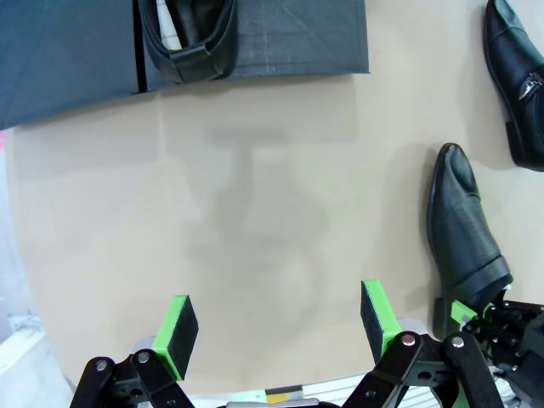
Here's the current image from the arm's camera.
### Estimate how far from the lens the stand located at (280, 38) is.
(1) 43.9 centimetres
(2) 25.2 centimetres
2

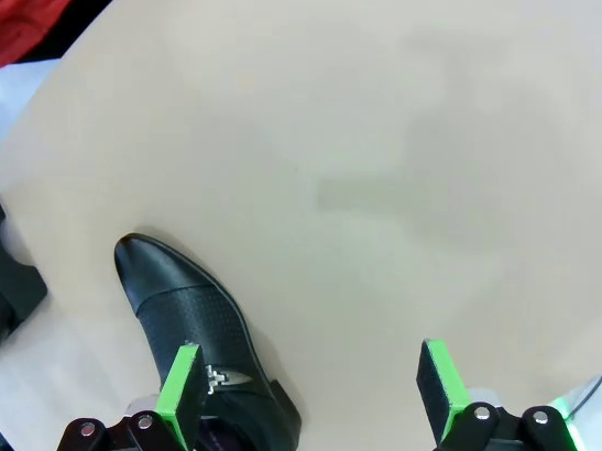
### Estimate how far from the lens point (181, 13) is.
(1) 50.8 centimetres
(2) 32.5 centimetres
2

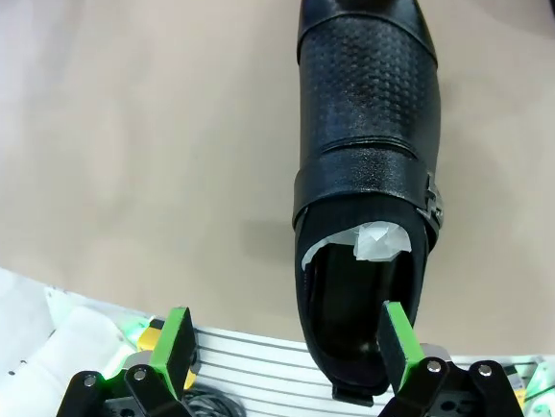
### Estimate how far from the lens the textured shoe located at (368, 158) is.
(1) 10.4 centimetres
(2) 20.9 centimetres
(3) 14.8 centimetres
3

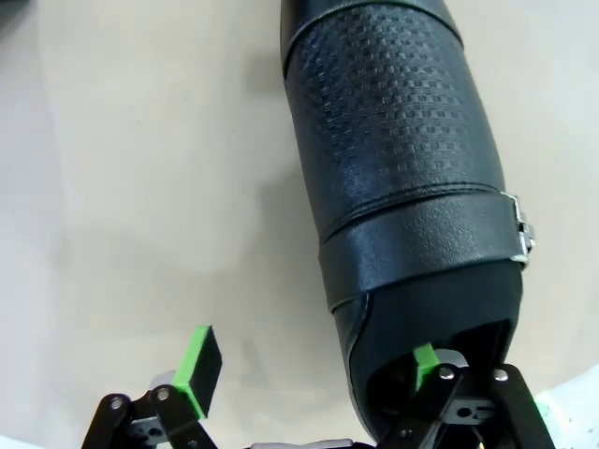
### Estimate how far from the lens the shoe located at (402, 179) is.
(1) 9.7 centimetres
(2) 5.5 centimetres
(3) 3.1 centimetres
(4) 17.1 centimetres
1

